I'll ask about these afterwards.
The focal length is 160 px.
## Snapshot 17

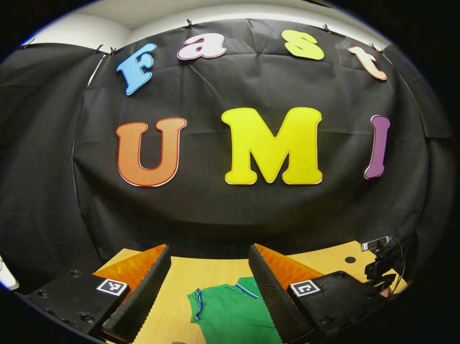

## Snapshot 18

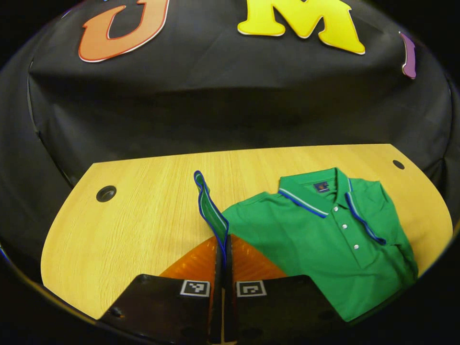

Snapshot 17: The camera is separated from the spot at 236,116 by 48.3 centimeters.
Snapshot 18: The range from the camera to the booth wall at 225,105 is 30.1 centimeters.
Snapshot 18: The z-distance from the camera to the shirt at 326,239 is 17.7 centimeters.
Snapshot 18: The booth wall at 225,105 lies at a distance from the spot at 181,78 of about 11.9 centimeters.
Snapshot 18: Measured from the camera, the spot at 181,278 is 7.0 centimeters away.
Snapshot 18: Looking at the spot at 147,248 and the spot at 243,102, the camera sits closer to the spot at 147,248.
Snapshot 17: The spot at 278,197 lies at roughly 49.7 centimeters from the camera.
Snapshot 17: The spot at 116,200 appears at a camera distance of 50.1 centimeters.
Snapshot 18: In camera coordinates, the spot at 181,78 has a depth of 24.7 centimeters.
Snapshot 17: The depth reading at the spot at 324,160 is 48.4 centimeters.
